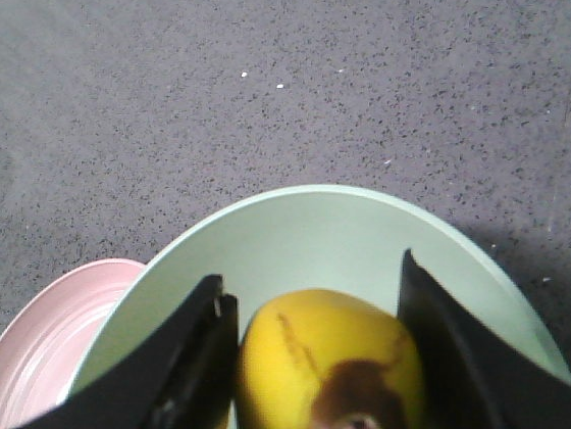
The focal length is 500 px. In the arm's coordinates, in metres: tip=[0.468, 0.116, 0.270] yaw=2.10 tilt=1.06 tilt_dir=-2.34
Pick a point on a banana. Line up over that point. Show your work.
Banana: pixel (327, 362)
Where the gripper would land: (471, 425)
Error right in the image ≈ 0.015 m (as if seen from straight overhead; perspective puts the point's pixel left of the landing spot)
Error up in the image ≈ -0.022 m (as if seen from straight overhead; perspective puts the point's pixel above the landing spot)
Image right, in the arm's axes = (cos(yaw), sin(yaw)) = (cos(2.10), sin(2.10)) = (-0.505, 0.863)
Image up, in the arm's axes = (-sin(yaw), cos(yaw)) = (-0.863, -0.505)
Move = error right · image right + error up · image up = 0.015 · (-0.505, 0.863) + (-0.022) · (-0.863, -0.505) = (0.011, 0.024) m
Goal = tip + move = (0.468, 0.116) + (0.011, 0.024) = (0.479, 0.140) m
Distance to move = √(0.011² + 0.024²) = 0.026 m
Lined up before moving (within 0.02 m)? 0.026 ≥ 0.02, so no
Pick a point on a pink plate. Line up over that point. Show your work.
Pink plate: pixel (31, 363)
Where the gripper would land: (471, 425)
Error right in the image ≈ -0.297 m
Error up in the image ≈ 0.065 m
Image right, in the arm's axes = (cos(yaw), sin(yaw)) = (cos(2.10), sin(2.10)) = (-0.505, 0.863)
Image up, in the arm's axes = (-sin(yaw), cos(yaw)) = (-0.863, -0.505)
Move = error right · image right + error up · image up = -0.297 · (-0.505, 0.863) + 0.065 · (-0.863, -0.505) = (0.094, -0.289) m
Goal = tip + move = (0.468, 0.116) + (0.094, -0.289) = (0.562, -0.173) m
Distance to move = √(0.094² + (-0.289)²) = 0.304 m
Lined up before moving (within 0.02 m)? 0.304 ≥ 0.02, so no
